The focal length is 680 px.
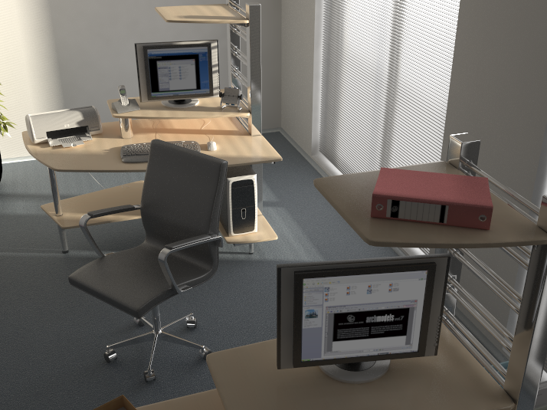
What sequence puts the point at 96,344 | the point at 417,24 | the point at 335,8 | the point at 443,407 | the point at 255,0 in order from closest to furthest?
the point at 443,407 → the point at 96,344 → the point at 417,24 → the point at 335,8 → the point at 255,0

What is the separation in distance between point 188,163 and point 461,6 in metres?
1.61

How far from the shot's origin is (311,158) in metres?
5.93

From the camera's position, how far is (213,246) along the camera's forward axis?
3.40m

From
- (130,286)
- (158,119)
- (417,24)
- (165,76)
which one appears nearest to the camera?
(130,286)

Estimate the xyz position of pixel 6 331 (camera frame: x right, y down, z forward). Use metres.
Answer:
(-1.47, 0.70, 3.82)

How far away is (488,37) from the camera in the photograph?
330cm

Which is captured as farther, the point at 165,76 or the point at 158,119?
the point at 158,119

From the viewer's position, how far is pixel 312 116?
5766 mm

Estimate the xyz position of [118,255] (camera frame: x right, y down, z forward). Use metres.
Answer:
(-0.79, 0.26, 3.52)

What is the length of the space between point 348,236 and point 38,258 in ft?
6.82

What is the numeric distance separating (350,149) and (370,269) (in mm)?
3374

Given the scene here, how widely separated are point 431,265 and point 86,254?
3090 millimetres

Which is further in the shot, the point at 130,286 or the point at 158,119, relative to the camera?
the point at 158,119

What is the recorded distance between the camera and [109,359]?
355 cm

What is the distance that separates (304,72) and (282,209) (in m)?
1.35

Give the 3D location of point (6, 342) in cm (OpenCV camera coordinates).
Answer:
(-144, 74, 374)

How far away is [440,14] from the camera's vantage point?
379 cm

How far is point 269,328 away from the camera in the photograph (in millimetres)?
3824

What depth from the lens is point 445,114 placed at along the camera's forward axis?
390 centimetres

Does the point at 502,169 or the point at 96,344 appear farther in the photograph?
the point at 96,344

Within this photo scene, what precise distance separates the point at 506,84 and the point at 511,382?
5.46ft

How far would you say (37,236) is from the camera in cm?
477
